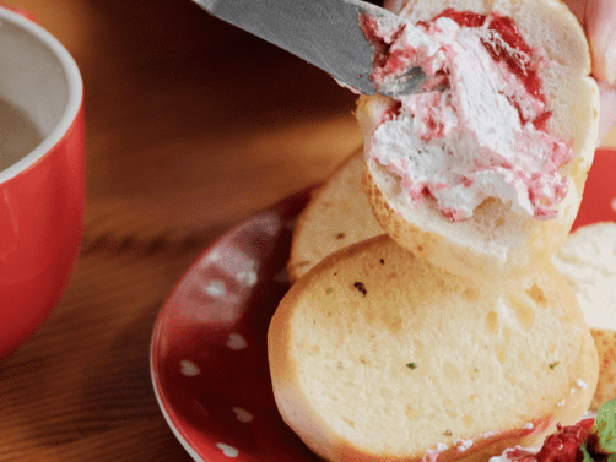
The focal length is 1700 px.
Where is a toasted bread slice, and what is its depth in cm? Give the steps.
Position in the image: (426, 363)
Edge pixels: (269, 360), (595, 365)
Size in pixels = sqrt((595 - 269)**2 + (365 - 360)**2) = 326 px
Actual size ~ 7.9 cm
Depth = focal length * actual size / size in pixels = 1700 * 7.9 / 326 = 41.2 cm
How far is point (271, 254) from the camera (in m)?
0.46
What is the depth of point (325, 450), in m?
0.40
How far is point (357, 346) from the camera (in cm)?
41.2
